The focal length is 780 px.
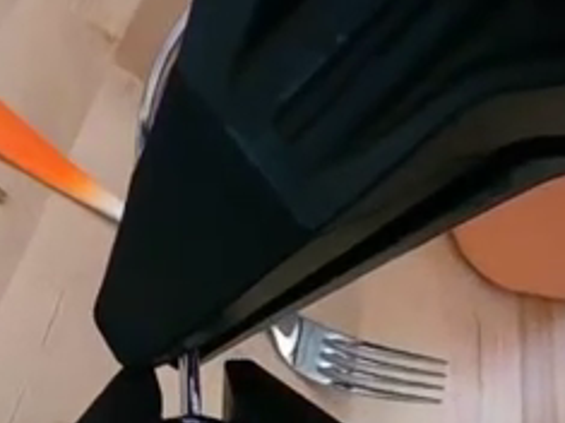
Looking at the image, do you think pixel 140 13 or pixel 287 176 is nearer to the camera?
pixel 287 176

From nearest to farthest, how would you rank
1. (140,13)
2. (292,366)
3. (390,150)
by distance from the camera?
(390,150) < (292,366) < (140,13)

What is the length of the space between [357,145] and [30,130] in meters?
0.222

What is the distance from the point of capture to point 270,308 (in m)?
0.101

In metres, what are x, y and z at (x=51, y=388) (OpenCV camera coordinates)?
(-0.072, 0.056, 0.235)

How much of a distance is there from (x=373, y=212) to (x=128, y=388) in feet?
0.115

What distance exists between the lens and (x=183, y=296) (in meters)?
0.098

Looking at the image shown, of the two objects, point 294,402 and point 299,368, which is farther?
point 299,368

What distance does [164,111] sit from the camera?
97 mm

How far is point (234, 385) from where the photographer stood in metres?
0.096

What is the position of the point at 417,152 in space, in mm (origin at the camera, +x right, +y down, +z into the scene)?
(12, -5, 79)

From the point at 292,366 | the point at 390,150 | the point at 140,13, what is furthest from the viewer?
the point at 140,13

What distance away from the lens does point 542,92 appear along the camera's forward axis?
0.072 metres

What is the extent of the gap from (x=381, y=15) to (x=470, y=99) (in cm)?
1.3

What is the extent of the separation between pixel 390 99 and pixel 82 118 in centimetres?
23.7

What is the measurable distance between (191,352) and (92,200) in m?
0.188

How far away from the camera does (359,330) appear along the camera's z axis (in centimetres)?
33.7

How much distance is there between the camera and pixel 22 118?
279 millimetres

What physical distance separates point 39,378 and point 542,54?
20.0 cm

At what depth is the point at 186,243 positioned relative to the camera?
97 mm

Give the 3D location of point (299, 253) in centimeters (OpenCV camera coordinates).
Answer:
(0.1, 0.5, 8.8)

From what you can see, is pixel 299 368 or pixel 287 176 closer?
pixel 287 176

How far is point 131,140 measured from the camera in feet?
1.014
